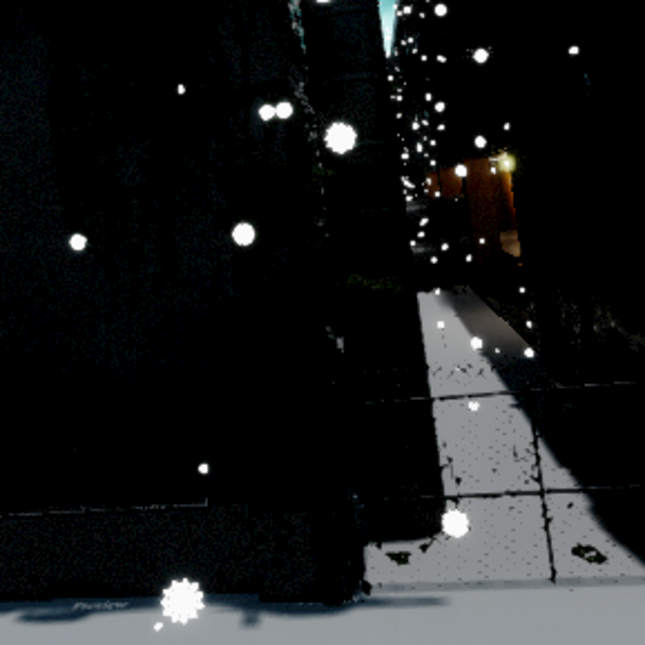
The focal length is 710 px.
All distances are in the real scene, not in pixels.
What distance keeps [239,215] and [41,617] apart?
4.98 metres

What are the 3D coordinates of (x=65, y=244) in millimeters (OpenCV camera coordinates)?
(-2972, -944, 7895)

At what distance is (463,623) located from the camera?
25.1 feet

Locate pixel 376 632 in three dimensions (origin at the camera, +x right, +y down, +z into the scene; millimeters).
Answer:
(437, 2830, 7604)

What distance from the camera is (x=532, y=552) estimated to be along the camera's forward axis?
29.0 feet

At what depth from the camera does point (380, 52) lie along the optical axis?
334 inches

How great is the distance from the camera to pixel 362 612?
313 inches

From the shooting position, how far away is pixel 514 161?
17.0 m

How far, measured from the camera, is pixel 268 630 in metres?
7.78

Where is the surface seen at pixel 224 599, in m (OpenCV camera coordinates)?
(-1.14, 2.88, 8.39)

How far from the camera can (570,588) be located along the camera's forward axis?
8.09 m

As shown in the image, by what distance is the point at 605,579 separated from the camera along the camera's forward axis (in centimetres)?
820

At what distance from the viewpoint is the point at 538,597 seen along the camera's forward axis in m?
7.98
